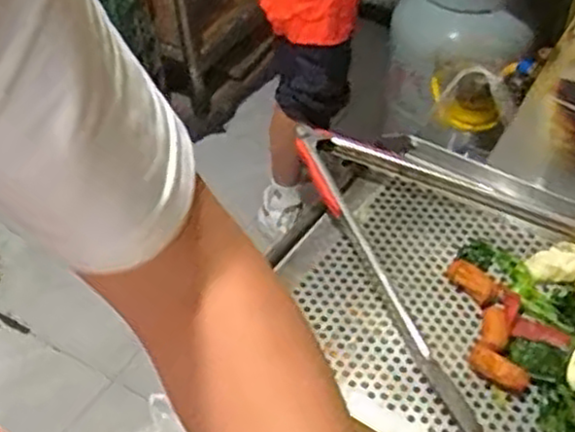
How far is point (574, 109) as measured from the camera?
0.921 meters

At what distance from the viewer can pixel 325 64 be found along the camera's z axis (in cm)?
147.6

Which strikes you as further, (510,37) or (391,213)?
(510,37)

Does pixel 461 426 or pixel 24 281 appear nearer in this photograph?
pixel 461 426

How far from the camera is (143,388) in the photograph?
4.954ft

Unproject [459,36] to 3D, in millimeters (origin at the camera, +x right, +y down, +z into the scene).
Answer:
(341, -355, 1473)

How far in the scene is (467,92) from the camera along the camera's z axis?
1331 millimetres

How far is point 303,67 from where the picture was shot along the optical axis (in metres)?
1.482

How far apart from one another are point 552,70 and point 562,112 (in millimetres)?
124

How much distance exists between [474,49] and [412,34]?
175 millimetres

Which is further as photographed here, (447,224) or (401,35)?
(401,35)

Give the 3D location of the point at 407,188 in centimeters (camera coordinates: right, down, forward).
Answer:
(11.7, -2.7, 72.6)

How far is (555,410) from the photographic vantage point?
0.556 metres

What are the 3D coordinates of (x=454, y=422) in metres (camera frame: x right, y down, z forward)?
(0.126, 0.157, 0.559)

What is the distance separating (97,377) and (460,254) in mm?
1079

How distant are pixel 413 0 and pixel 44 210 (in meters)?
1.433

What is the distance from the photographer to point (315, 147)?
0.714 metres

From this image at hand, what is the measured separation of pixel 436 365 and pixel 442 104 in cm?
90.8

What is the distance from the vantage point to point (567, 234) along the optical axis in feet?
2.199

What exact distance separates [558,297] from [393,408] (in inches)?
6.96

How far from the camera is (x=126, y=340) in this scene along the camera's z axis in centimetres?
156.6

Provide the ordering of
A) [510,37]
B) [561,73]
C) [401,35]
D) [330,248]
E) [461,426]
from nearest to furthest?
1. [461,426]
2. [330,248]
3. [561,73]
4. [510,37]
5. [401,35]

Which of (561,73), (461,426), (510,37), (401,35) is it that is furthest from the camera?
(401,35)
